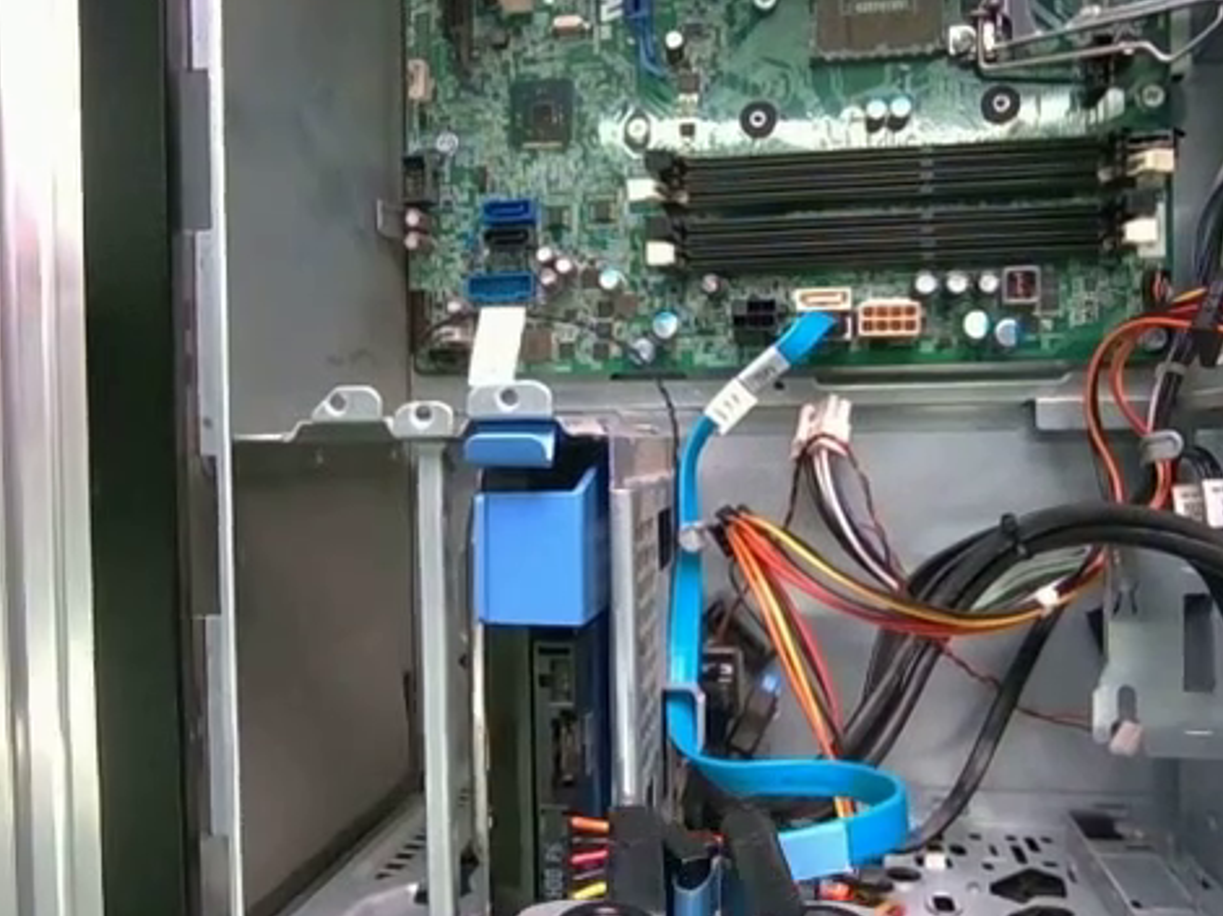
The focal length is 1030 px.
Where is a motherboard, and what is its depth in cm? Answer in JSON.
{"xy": [714, 105], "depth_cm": 33.6}
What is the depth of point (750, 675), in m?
0.34
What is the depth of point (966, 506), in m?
0.34
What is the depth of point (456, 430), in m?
0.21
